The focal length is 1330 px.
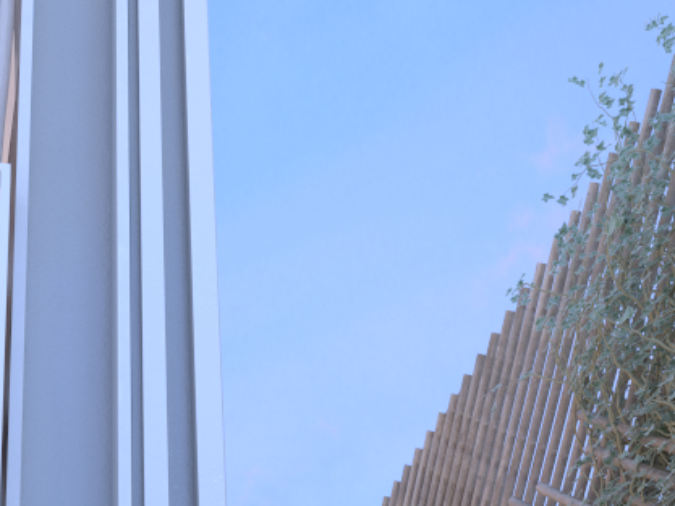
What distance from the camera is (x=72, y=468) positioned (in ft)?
3.49

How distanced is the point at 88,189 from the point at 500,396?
3547 millimetres

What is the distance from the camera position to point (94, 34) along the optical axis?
1.39 metres

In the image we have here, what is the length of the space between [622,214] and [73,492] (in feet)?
9.66

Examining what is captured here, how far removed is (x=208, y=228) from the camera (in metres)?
1.16

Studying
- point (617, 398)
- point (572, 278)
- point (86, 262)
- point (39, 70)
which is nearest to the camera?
point (86, 262)

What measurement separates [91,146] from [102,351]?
222 millimetres

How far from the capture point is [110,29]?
1385 mm

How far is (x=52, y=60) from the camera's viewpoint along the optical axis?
53.4 inches

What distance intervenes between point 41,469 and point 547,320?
3529mm

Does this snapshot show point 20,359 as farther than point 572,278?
No

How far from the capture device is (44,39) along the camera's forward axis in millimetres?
1372

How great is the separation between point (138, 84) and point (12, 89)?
2.28 m

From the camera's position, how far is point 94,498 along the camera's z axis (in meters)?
1.05

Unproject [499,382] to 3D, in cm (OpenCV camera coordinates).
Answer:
(55, 41, 470)

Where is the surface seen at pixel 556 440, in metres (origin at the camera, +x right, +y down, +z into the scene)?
(0.67, 0.54, 4.23)

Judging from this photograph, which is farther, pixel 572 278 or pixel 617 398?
pixel 572 278

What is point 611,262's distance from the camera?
13.2 feet

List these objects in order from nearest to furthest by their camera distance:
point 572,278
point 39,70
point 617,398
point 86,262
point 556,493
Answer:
point 86,262 < point 39,70 < point 617,398 < point 556,493 < point 572,278

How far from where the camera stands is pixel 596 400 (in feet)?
13.1

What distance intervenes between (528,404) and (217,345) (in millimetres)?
3471

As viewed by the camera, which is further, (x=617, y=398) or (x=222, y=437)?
(x=617, y=398)

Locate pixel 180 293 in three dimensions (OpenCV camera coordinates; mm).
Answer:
(-126, 31, 1146)
